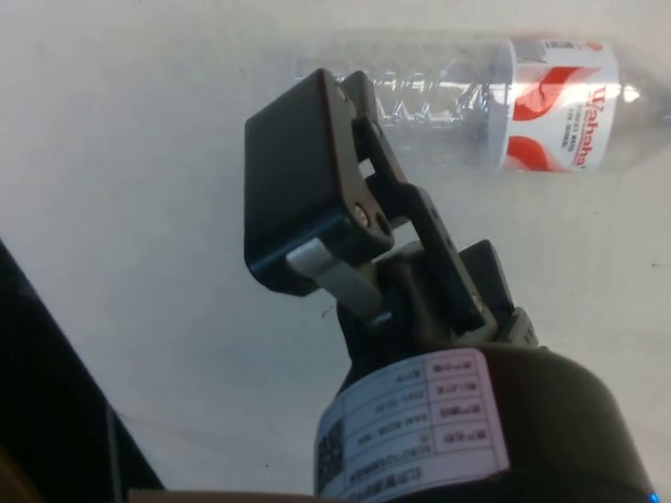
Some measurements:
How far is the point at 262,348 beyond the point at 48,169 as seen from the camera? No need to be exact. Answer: Depth difference is 8 centimeters.
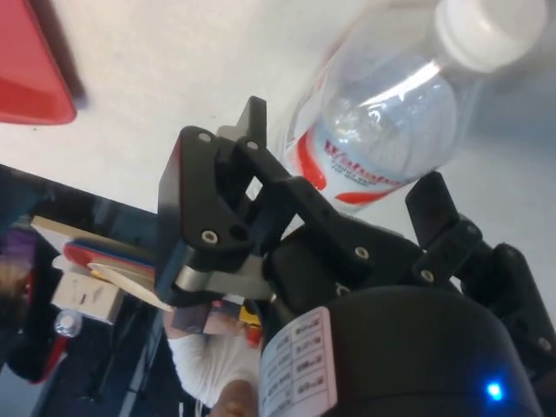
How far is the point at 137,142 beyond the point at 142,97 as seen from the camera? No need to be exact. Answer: Depth difference is 8 centimeters.
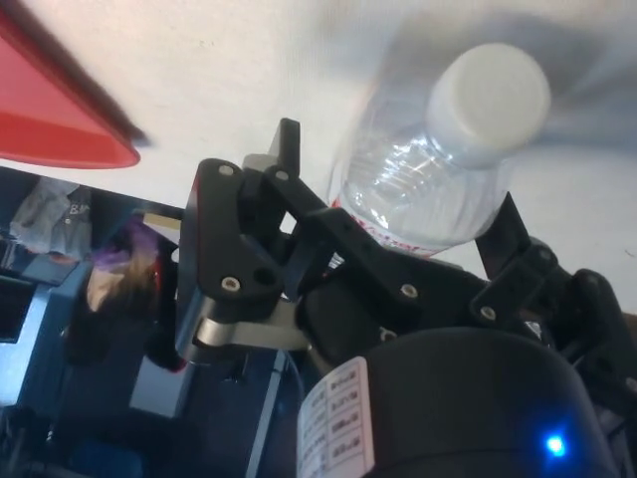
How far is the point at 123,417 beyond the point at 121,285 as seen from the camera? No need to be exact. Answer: Depth difference is 207 centimeters.
